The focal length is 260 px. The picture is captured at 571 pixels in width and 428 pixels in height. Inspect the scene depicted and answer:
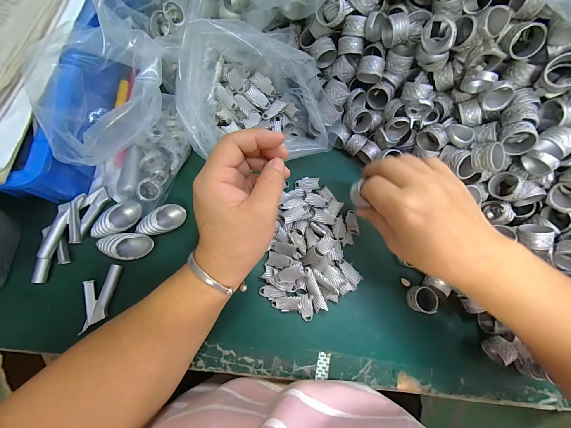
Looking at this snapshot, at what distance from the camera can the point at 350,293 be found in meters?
0.288

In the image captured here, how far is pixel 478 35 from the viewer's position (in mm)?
242

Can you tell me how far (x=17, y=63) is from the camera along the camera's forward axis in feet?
0.628

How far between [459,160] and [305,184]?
15.6 cm

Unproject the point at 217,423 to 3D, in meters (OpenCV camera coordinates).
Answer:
(-0.050, 0.152, 0.190)

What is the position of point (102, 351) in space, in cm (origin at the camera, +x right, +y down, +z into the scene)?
(-13.2, 9.9, 19.0)

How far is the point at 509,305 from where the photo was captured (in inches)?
7.31

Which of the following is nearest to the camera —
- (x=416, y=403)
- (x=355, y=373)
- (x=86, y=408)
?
(x=86, y=408)

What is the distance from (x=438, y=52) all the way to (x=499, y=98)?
0.240 ft

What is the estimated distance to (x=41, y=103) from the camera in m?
0.193

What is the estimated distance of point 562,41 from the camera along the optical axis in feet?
0.759

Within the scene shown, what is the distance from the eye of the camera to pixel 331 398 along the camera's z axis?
230 millimetres

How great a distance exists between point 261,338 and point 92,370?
0.139 m

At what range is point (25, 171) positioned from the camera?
0.187 metres

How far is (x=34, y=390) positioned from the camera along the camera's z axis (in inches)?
7.30

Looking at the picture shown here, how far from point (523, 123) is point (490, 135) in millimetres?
25

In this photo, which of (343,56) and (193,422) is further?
(343,56)

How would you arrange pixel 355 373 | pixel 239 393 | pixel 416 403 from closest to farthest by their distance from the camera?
pixel 239 393 → pixel 355 373 → pixel 416 403

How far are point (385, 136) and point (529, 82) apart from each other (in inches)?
5.23

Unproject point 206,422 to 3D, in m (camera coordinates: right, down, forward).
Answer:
(-0.057, 0.150, 0.189)

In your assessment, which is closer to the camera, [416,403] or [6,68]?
[6,68]

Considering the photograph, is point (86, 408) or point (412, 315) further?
point (412, 315)

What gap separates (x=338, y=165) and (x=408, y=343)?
0.714 ft
